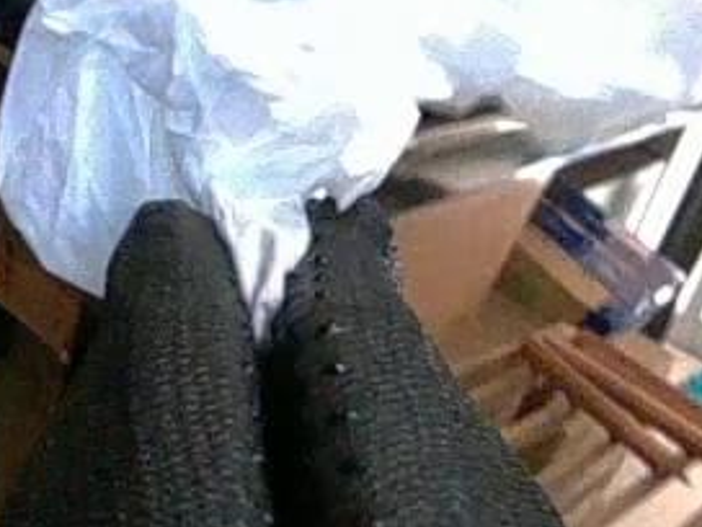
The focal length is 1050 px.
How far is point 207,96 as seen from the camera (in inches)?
3.86

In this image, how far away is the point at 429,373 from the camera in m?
0.07

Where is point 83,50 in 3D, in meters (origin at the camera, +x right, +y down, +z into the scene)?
(-0.028, -0.023, 0.106)

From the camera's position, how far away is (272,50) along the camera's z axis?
0.10 metres

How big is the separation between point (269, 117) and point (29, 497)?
0.150 feet

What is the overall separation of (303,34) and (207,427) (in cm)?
5.2

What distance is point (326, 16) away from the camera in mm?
105

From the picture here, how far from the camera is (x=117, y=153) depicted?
0.10 m

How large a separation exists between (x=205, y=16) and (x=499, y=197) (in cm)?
86.0

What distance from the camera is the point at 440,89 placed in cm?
11.2

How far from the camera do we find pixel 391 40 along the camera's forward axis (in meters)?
0.11

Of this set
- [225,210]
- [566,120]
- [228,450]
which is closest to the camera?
[228,450]

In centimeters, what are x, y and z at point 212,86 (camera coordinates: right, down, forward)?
(-1.3, -1.7, 9.8)

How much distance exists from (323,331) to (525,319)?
1010 millimetres

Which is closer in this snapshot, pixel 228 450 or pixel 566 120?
pixel 228 450

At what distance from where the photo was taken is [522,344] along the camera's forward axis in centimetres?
93.1

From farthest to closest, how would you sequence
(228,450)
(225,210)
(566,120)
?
1. (566,120)
2. (225,210)
3. (228,450)

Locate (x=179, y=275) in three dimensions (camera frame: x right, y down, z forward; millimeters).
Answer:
(-14, 1, 82)

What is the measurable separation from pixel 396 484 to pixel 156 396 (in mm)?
15

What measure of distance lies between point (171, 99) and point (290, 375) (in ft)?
0.12

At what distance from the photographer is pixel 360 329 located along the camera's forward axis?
0.08m

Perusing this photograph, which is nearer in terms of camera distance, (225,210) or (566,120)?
(225,210)
